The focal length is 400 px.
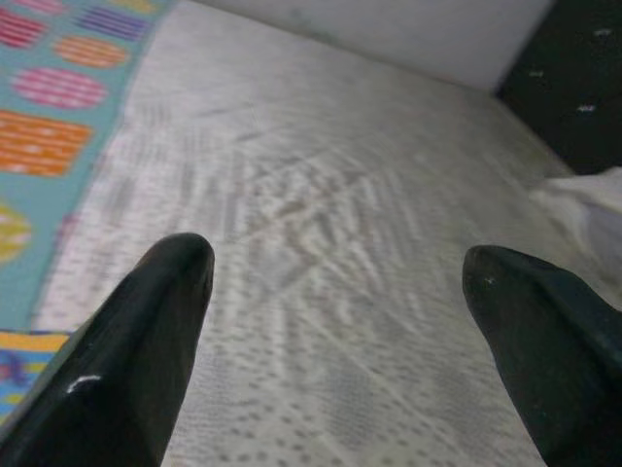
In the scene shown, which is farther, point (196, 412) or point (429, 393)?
point (429, 393)

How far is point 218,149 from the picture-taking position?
68.3cm

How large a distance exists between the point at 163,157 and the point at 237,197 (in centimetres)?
13.6

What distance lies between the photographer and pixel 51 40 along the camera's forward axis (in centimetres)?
76.0

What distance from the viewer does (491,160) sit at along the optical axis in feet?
3.56

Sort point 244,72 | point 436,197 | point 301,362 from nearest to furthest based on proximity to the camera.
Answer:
point 301,362
point 436,197
point 244,72

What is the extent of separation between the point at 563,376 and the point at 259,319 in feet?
1.36

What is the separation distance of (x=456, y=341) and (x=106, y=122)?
630mm

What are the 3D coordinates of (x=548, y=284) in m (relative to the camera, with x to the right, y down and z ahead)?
(0.043, 0.010, 0.072)

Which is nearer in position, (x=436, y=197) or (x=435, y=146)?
(x=436, y=197)

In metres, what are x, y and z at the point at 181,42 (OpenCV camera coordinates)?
(-0.327, -0.462, 0.957)

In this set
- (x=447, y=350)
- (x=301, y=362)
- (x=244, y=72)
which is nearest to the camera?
(x=301, y=362)

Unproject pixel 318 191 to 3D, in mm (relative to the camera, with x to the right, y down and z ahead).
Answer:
(5, -72, 689)

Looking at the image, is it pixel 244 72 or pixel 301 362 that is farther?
pixel 244 72

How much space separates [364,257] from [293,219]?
4.84 inches

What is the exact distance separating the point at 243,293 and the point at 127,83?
52.1 cm

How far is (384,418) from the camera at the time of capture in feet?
1.37

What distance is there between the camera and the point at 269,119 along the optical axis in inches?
32.41

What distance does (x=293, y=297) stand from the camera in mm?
499

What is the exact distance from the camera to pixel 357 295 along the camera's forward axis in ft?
1.76

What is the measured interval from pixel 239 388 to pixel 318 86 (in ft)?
2.80

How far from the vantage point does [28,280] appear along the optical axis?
40.0 centimetres

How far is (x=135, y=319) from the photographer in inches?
2.54
